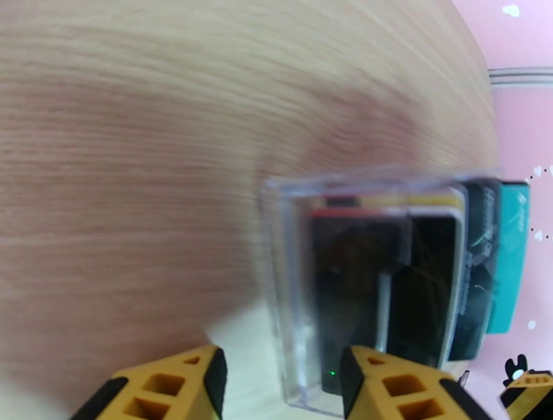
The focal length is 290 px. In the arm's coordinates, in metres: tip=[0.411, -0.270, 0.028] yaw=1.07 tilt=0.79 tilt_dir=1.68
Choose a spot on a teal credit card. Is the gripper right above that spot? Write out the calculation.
Teal credit card: at (515, 193)
Going straight down, the gripper lands at: (254, 340)
Error right in the image ≈ 0.101 m
Error up in the image ≈ 0.060 m
Image right, in the arm's axes = (cos(yaw), sin(yaw)) = (cos(1.07), sin(1.07)) = (0.480, 0.877)
Image up, in the arm's axes = (-sin(yaw), cos(yaw)) = (-0.877, 0.480)
Move = error right × image right + error up × image up = 0.101 × (0.480, 0.877) + 0.060 × (-0.877, 0.480) = (-0.004, 0.117) m
New position = tip + move = (0.411, -0.270) + (-0.004, 0.117) = (0.407, -0.153) m
Distance to move = √((-0.004)² + 0.117²) = 0.117 m
Lined up (within 0.02 m)? 0.117 ≥ 0.02, so no
